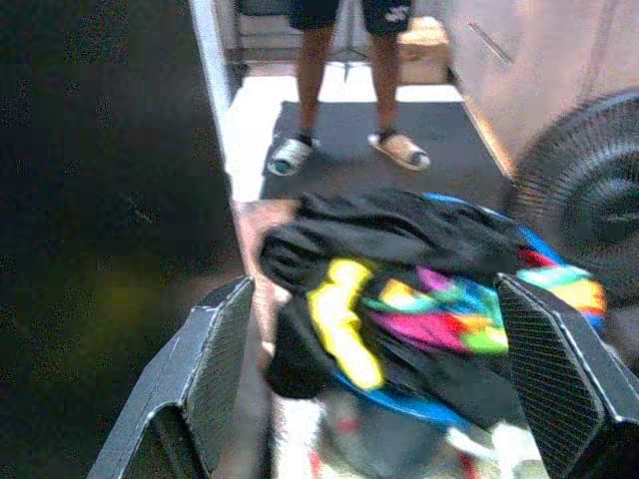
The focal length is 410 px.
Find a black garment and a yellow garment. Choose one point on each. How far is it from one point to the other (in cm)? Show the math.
Black garment: pixel (384, 227), depth ~ 41.1 cm
Yellow garment: pixel (331, 301), depth ~ 36.9 cm
Difference across the image ~ 8.7 cm
Depth difference = 41.1 - 36.9 = 4.2 cm
Total distance = sqrt(difference across the image**2 + depth difference**2) = sqrt(8.7**2 + 4.2**2) = 9.7 cm
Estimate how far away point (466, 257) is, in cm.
39.1
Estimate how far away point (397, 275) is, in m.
0.368
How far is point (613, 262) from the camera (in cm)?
62.1
